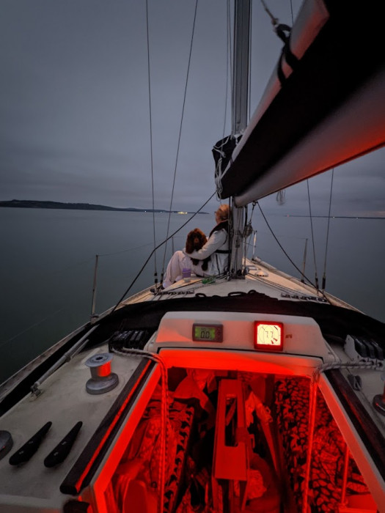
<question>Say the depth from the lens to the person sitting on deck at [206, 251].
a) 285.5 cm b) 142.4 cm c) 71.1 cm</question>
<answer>a)</answer>
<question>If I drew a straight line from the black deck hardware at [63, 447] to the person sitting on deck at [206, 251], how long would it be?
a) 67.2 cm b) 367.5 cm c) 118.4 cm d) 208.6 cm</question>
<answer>d)</answer>
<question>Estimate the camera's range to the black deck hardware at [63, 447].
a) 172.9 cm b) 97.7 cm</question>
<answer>b)</answer>
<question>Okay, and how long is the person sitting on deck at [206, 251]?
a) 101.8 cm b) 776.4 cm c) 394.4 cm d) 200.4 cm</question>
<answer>a)</answer>
